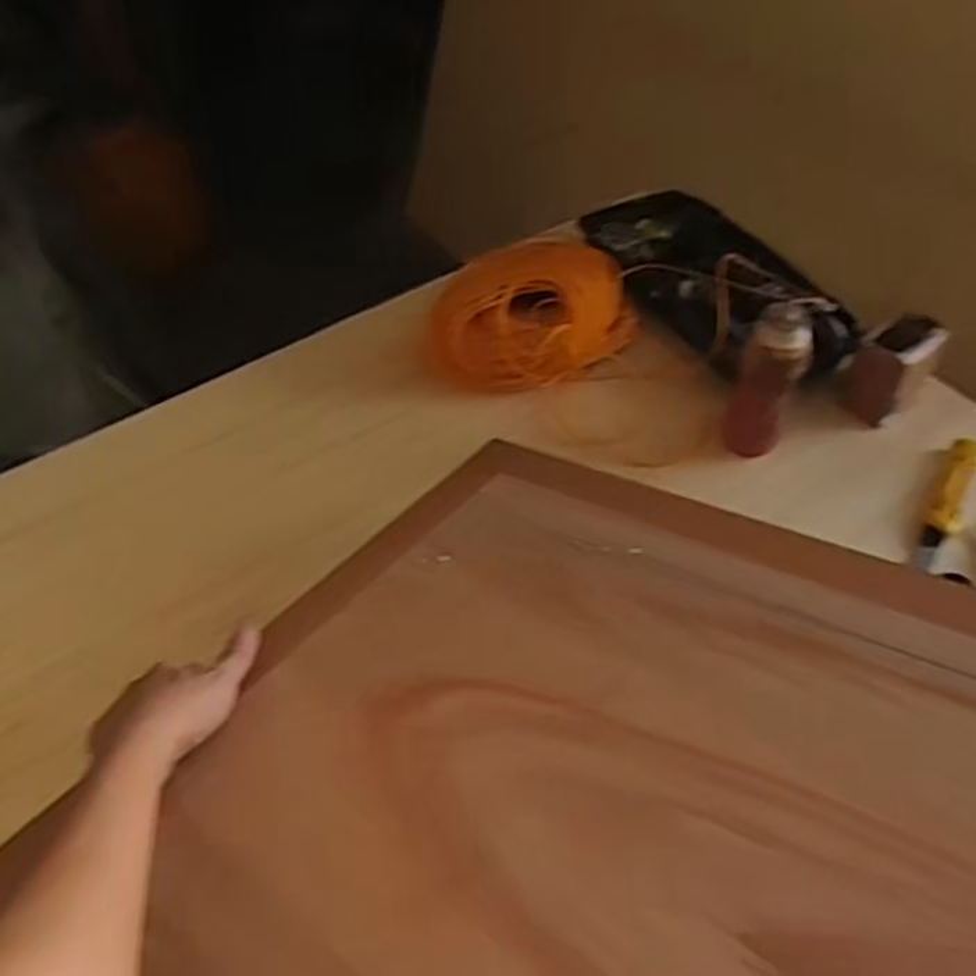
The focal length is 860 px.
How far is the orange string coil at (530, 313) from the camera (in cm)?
94.2
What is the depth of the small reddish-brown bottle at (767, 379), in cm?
82.9
